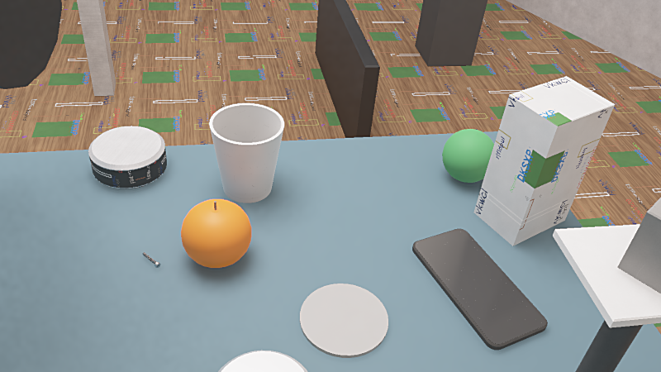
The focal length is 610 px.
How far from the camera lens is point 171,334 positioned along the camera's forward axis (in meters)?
0.563

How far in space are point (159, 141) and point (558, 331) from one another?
0.487 meters

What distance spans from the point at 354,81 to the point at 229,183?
4.162 feet

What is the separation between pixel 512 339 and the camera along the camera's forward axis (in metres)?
0.578

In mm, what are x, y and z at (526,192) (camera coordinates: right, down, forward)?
(208, 7, 645)

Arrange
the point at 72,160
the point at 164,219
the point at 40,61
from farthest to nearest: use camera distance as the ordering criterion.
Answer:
the point at 72,160 > the point at 164,219 > the point at 40,61

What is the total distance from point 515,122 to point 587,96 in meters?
0.082

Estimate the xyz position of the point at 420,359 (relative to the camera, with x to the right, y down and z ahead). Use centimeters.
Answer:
(8.3, 15.9, 56.3)

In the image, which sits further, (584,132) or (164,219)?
(164,219)

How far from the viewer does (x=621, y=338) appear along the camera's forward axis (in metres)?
0.445

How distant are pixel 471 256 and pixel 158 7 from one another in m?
2.443

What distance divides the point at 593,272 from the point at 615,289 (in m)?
0.017

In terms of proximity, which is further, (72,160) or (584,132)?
(72,160)

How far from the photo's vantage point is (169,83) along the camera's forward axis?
226.0cm

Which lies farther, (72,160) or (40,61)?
(72,160)

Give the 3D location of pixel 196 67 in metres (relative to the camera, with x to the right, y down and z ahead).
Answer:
(-0.517, -0.457, 2.365)

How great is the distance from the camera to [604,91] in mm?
2487

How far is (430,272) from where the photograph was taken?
642 millimetres

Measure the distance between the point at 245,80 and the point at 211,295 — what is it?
1.802 m

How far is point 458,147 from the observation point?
2.406ft

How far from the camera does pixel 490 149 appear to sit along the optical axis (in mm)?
734

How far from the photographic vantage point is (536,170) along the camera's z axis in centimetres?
62.4

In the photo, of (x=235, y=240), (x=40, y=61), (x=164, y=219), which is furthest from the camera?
(x=164, y=219)
